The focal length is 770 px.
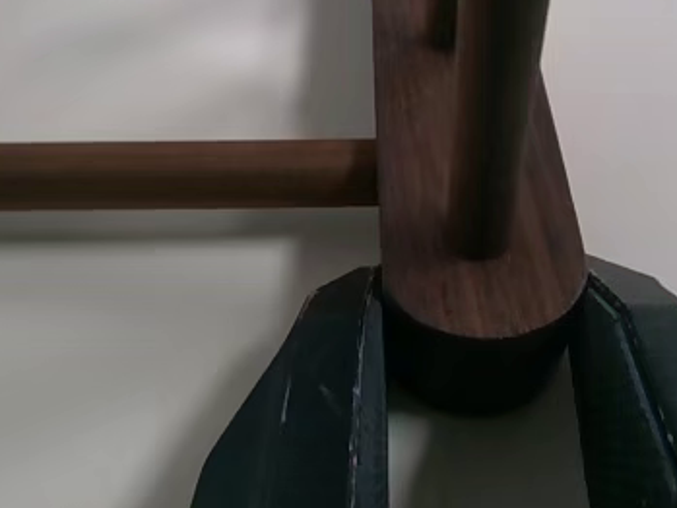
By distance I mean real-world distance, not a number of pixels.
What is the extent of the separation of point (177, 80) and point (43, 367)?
63 millimetres

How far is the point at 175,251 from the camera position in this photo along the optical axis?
0.123 m

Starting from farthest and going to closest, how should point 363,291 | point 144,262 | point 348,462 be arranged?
point 144,262 → point 363,291 → point 348,462

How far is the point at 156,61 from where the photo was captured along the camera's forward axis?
0.153 metres

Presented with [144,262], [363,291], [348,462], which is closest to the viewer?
[348,462]

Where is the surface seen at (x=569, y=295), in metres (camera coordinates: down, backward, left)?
(0.005, -0.083, -0.025)

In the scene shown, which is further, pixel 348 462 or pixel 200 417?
pixel 200 417

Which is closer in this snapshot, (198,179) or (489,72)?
(489,72)

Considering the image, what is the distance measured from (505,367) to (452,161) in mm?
25

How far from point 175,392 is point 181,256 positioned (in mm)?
24

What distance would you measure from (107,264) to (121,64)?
2.01 inches

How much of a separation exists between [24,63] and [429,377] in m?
0.112

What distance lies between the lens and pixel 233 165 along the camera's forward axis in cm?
10.9

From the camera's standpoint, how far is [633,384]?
2.69 inches

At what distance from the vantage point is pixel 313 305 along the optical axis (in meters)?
0.086

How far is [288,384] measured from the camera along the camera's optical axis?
7.4cm

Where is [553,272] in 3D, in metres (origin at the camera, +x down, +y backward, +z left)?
(0.002, -0.085, -0.024)

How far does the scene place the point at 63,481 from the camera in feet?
0.329

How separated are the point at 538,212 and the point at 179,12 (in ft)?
0.338

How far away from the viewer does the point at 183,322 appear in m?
0.114

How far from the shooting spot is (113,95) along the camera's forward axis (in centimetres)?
14.8

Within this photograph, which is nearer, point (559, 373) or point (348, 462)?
point (348, 462)

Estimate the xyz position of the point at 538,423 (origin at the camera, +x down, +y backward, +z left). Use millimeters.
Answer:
(22, -99, -26)
